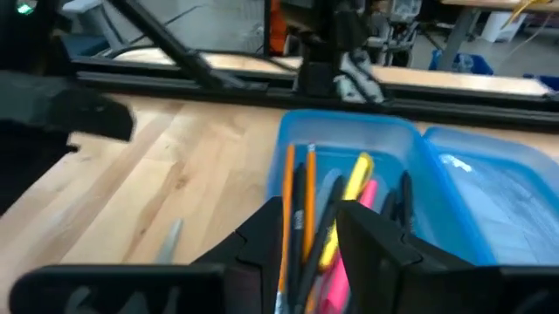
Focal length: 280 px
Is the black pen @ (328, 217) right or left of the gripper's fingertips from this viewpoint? Right
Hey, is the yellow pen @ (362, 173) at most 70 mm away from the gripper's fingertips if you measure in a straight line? No
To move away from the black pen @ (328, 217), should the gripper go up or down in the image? Up
